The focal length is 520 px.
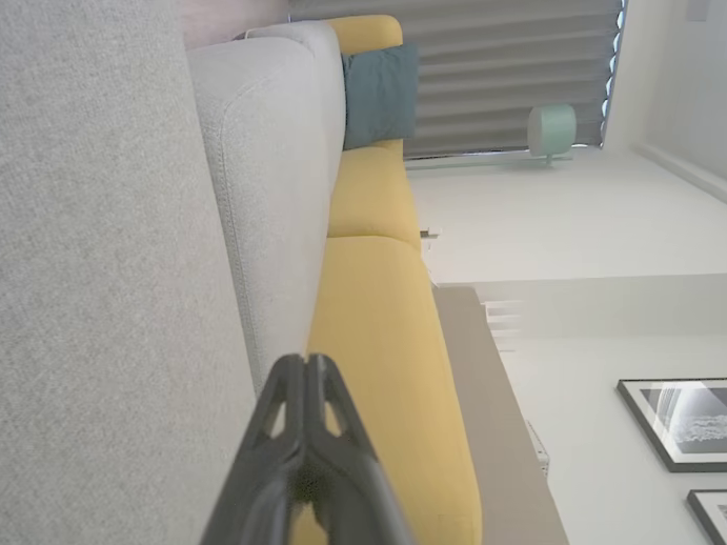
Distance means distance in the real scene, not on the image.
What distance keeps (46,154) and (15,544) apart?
0.465 ft

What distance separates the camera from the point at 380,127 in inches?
110.87

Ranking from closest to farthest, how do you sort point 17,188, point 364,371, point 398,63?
point 17,188
point 364,371
point 398,63

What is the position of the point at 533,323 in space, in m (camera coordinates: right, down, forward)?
(0.689, 0.211, 2.198)

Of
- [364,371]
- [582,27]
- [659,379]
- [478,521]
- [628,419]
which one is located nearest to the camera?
[478,521]

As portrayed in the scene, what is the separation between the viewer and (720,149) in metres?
3.00

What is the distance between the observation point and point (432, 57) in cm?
357.9

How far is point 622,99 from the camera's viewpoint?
3.62m

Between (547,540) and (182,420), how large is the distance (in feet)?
3.36

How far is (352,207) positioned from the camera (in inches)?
78.42

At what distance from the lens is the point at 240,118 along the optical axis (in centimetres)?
64.8

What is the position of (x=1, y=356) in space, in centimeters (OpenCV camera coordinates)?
(-11.9, 2.7, 15.4)

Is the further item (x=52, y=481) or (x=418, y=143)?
(x=418, y=143)

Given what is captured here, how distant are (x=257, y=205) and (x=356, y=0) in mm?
3211

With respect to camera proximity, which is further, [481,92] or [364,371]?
[481,92]

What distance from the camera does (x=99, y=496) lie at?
7.87 inches

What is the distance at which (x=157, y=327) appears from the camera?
26.5 centimetres

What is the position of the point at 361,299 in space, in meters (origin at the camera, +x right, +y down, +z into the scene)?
(-0.010, 0.070, 1.374)

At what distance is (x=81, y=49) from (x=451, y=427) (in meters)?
0.91

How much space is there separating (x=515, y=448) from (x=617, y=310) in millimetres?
1119

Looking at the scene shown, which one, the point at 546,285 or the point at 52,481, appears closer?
the point at 52,481

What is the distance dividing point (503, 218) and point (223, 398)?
252.7 cm

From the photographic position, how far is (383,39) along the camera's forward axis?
2.73 m
